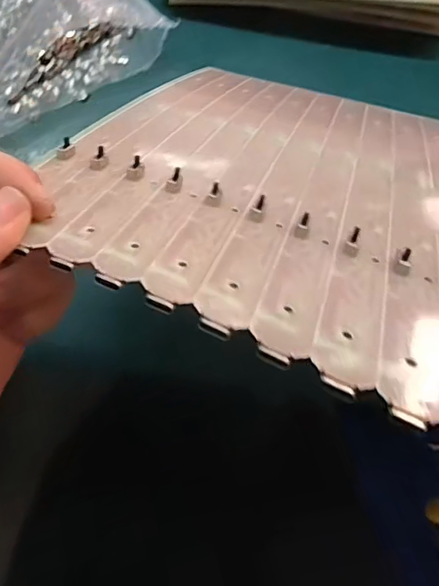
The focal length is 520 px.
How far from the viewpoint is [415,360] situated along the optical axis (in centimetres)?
16.7

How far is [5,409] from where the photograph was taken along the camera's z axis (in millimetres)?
890

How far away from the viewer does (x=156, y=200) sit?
0.652 ft

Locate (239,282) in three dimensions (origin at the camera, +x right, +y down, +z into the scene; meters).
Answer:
(0.005, -0.005, 0.173)

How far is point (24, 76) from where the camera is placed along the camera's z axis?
0.415m

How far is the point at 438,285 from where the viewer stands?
194 millimetres

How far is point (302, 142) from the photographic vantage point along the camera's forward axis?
270 mm

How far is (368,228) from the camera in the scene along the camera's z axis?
0.698ft

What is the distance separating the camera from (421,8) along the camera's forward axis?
0.460m

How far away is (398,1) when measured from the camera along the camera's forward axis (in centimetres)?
45.4
